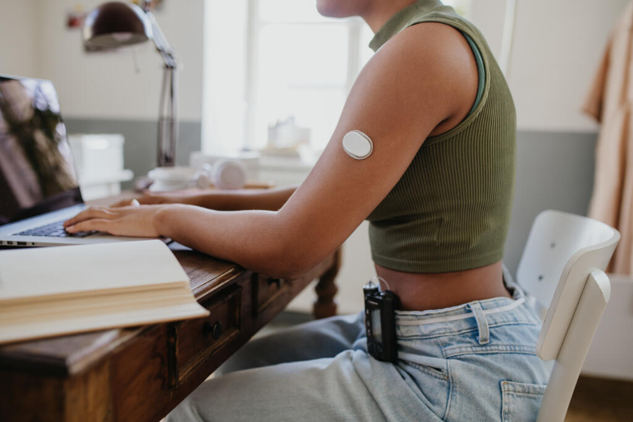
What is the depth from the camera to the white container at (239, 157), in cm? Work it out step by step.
Opposite edges: (189, 157), (259, 168)
Actual size parallel to the image plane ≈ 22.7 cm
Size in the image = √((259 - 189)² + (168 - 157)²) = 71 px
Focal length ≈ 470 px
Distance from the camera = focal length × actual size / size in the image = 470 × 22.7 / 71 = 150.3 cm
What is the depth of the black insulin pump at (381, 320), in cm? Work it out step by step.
Opposite edges: (379, 279), (379, 361)
Actual size parallel to the image plane ≈ 12.4 cm
Size in the image = 361 - 279 = 82 px
Distance from the camera = focal length × actual size / size in the image = 470 × 12.4 / 82 = 71.1 cm
